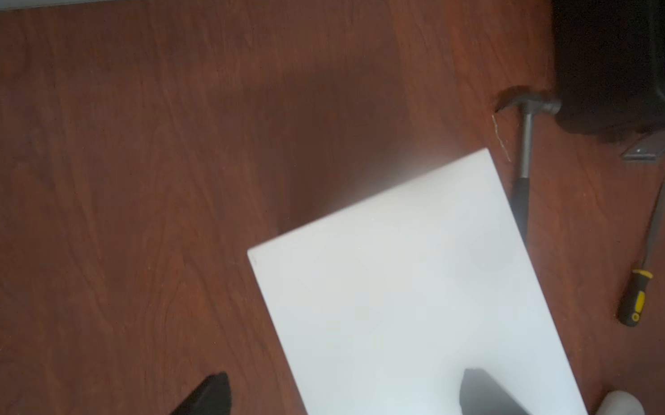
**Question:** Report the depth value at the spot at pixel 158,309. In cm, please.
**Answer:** approx. 31.1 cm

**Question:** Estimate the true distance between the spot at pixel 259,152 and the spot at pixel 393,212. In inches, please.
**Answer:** approx. 7.3 in

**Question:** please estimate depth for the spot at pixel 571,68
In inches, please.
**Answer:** approx. 11.8 in

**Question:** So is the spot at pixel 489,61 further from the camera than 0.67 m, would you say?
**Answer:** no

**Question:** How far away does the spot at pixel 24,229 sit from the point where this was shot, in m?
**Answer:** approx. 0.308 m

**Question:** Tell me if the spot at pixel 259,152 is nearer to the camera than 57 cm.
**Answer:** yes

